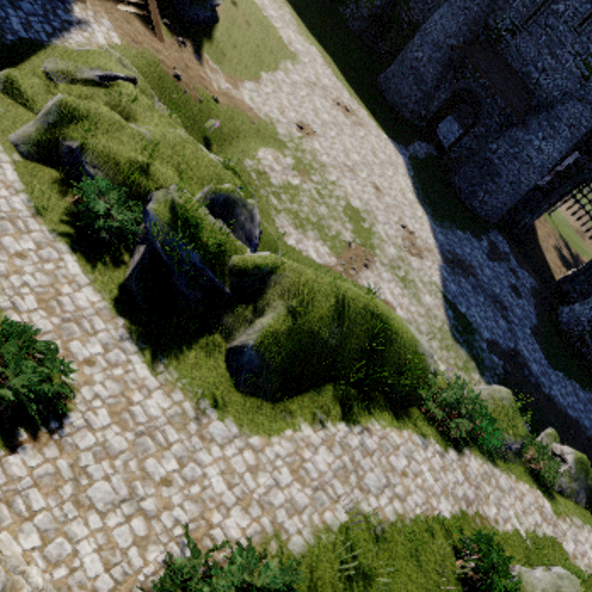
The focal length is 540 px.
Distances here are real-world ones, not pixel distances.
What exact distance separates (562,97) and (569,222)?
2350 centimetres

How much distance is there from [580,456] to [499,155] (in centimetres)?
2030

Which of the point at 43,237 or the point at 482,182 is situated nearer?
the point at 43,237

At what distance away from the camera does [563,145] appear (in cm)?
3277

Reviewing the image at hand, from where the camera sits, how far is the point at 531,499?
672 inches

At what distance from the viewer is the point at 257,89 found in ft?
87.9

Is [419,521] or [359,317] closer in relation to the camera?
[419,521]

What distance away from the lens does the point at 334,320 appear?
1368 centimetres

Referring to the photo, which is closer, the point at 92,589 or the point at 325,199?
the point at 92,589

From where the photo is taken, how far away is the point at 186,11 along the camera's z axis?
24.0 meters

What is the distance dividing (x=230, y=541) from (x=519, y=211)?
34.0 m

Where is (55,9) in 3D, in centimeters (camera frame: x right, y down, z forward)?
(-747, -876, 1749)

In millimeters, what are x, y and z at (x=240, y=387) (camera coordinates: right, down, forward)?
(-1241, 2071, 11955)

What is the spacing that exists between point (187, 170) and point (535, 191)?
2847cm

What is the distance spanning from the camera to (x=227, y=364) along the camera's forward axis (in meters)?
12.2

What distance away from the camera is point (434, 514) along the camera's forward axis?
1302cm

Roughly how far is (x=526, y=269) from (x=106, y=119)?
28851 mm

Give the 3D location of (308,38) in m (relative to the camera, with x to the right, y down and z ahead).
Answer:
(0.72, -15.45, 34.69)

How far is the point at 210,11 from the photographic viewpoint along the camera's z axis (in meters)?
25.6

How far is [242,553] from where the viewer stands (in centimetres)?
870

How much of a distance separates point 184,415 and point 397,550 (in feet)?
18.2

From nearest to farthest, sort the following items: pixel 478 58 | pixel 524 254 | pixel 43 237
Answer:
1. pixel 43 237
2. pixel 478 58
3. pixel 524 254

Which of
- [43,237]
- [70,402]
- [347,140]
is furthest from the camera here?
[347,140]
